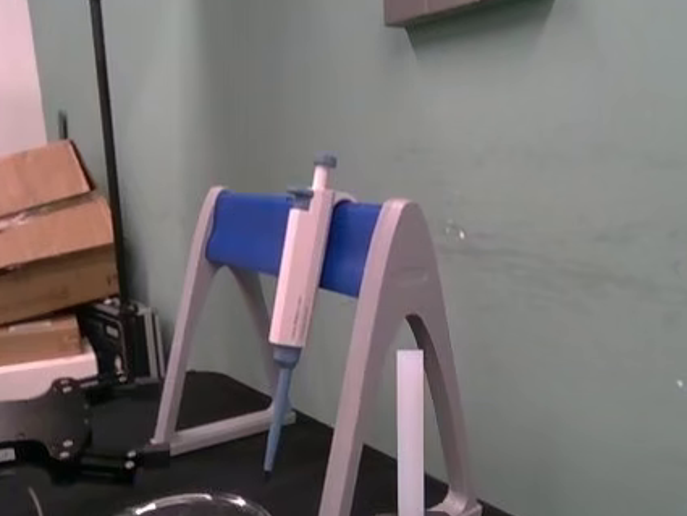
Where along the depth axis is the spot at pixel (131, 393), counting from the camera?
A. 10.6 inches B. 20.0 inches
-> B. 20.0 inches
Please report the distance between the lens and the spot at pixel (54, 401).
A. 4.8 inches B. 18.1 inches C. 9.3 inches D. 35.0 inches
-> B. 18.1 inches
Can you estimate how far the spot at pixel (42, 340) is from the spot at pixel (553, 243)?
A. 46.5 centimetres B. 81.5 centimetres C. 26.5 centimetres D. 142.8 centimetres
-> D. 142.8 centimetres
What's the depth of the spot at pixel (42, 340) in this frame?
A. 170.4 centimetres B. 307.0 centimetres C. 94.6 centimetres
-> A. 170.4 centimetres
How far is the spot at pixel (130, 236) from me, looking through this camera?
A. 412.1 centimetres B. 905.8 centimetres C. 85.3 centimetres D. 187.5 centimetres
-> D. 187.5 centimetres
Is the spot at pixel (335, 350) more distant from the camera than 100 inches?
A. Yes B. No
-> B. No
